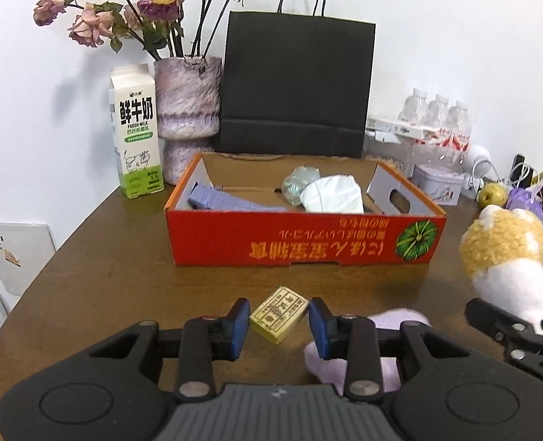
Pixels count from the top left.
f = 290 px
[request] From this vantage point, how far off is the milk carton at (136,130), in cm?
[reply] Around 43.0 cm.
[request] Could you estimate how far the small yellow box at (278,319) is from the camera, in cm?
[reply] Around 14.7 cm.
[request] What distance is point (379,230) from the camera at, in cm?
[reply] Around 30.6 cm.
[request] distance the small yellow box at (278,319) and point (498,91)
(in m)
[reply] Around 0.802 m.
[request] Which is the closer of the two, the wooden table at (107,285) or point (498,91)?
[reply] The wooden table at (107,285).
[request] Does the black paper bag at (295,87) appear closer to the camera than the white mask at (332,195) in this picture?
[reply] No.
